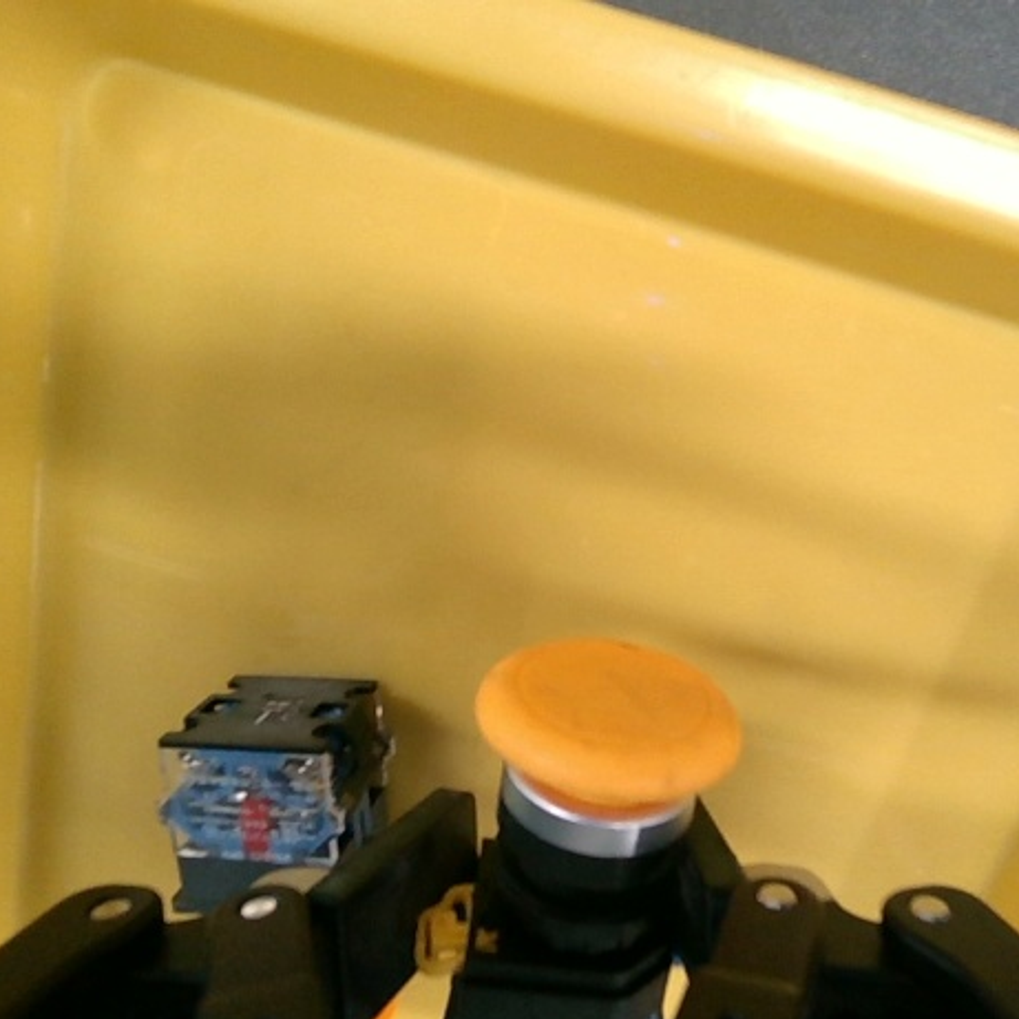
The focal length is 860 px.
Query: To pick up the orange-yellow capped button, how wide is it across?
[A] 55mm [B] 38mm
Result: B
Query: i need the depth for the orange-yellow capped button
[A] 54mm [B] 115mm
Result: B
